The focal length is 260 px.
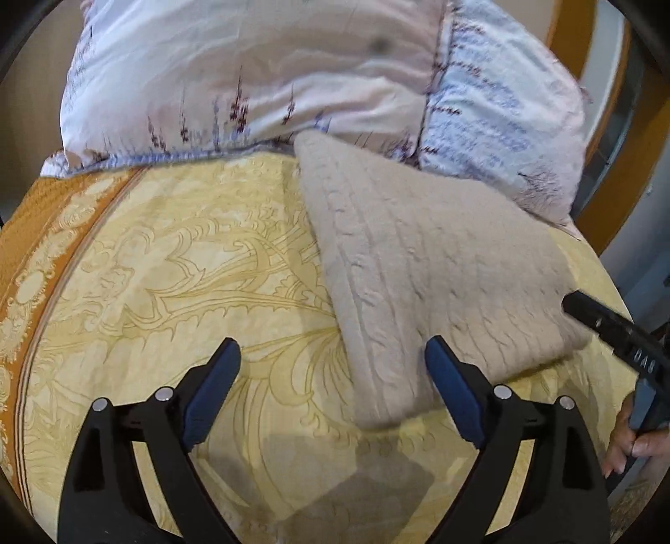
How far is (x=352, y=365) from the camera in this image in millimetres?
106

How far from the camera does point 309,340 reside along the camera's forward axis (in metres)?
0.14

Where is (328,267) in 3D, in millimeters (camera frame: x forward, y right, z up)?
(133, -3, 3)

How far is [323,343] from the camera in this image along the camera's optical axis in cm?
14.2

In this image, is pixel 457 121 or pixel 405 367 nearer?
pixel 405 367

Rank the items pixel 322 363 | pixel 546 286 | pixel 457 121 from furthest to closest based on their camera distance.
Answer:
pixel 457 121 > pixel 546 286 > pixel 322 363

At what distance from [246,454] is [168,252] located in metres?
0.14

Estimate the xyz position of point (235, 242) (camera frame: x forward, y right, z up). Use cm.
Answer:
(17.8, -7.2, 2.3)

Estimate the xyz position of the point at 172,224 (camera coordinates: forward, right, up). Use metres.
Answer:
(0.179, -0.132, 0.040)

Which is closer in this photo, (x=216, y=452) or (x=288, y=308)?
(x=216, y=452)

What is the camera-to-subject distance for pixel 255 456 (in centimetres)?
9.3

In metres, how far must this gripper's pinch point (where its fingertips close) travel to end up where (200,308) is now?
0.08

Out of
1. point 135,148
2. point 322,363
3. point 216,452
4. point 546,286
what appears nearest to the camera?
point 216,452

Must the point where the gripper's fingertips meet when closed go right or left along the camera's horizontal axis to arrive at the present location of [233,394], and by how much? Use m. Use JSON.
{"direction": "left", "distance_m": 0.050}

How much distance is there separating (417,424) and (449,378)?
5.7 centimetres

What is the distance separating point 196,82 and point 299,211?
0.18 meters

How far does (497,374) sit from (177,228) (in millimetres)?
242

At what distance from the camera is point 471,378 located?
7.5 centimetres

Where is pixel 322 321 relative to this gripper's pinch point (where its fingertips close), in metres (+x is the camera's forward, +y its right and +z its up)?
(0.021, -0.006, 0.006)

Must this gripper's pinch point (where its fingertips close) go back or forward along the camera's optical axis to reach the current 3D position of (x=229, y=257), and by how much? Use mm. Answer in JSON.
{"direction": "forward", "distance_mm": 37}

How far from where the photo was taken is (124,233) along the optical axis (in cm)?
16.2

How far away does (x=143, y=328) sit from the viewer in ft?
0.39

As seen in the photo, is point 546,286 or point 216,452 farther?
point 546,286

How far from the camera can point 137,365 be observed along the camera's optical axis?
0.10 metres

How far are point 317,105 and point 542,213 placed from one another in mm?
421

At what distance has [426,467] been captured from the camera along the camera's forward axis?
10.1cm

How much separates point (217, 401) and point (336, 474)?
0.07 metres
